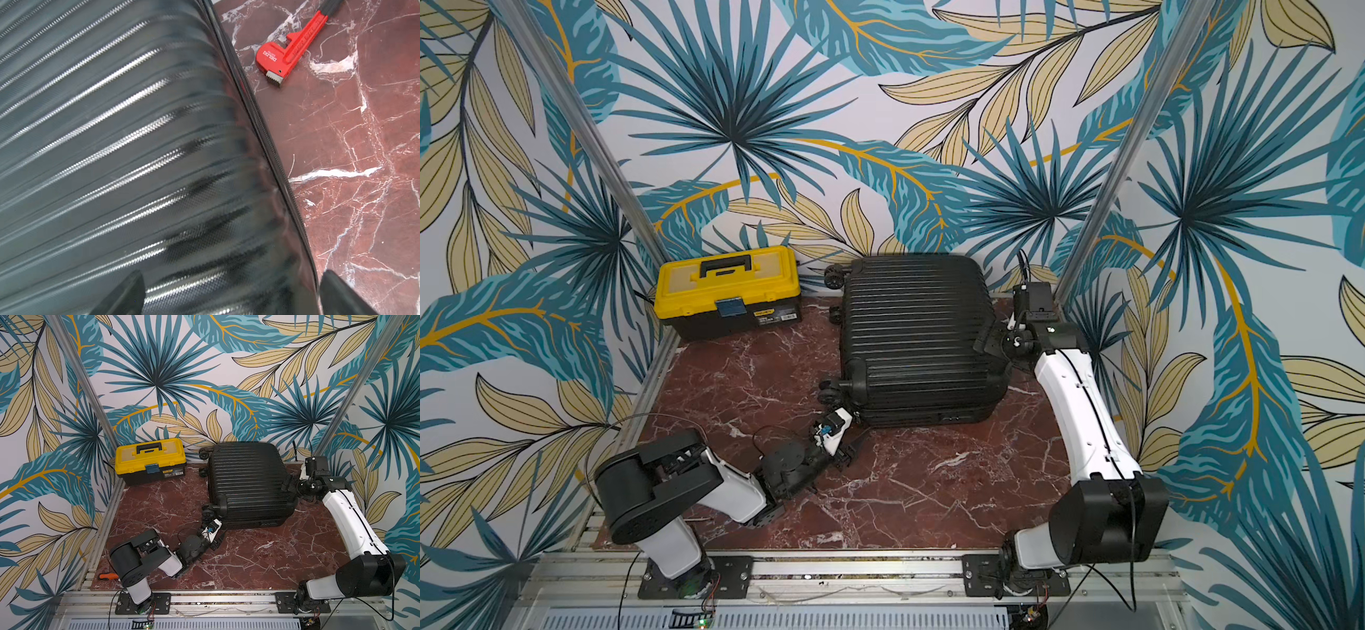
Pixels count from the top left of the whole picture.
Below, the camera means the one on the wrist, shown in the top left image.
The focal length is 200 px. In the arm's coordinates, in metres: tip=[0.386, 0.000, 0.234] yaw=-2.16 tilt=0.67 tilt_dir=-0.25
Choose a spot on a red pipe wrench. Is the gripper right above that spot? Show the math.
Red pipe wrench: at (288, 55)
Spot straight below the gripper: (270, 226)
Gap right in the picture ≈ 0.035 m
Gap up in the picture ≈ 0.240 m
Picture right, in the arm's axes = (cos(yaw), sin(yaw)) = (cos(-2.16), sin(-2.16)) = (-0.556, -0.831)
Picture up, in the arm's axes = (-sin(yaw), cos(yaw)) = (0.831, -0.556)
Move = gap right × picture right + gap up × picture up = 0.035 × (-0.556, -0.831) + 0.240 × (0.831, -0.556) = (0.180, -0.163) m
Target = tip + move = (0.386, 0.000) + (0.180, -0.163) = (0.566, -0.163) m
Distance to move = √(0.180² + (-0.163)²) = 0.243 m
Lined up (within 0.02 m)? 0.243 ≥ 0.02, so no
